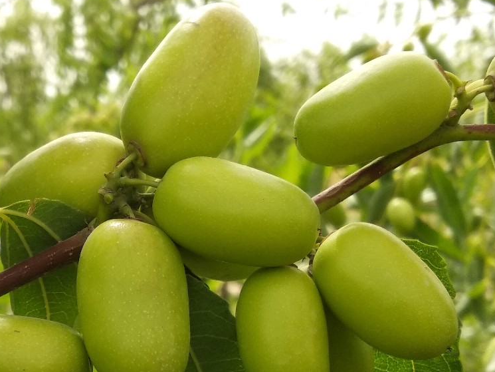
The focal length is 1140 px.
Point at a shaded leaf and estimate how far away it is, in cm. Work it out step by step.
Location: (34, 242)
Edges: (37, 201), (48, 319)
Size in pixels = √((48 − 37)² + (319 − 201)²) = 119 px
True size ≈ 2.6 cm
Depth = focal length × true size ÷ size in pixels = 1140 × 2.6 ÷ 119 = 24.9 cm
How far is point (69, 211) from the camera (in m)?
0.23
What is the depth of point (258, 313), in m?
0.21
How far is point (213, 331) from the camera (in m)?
0.23
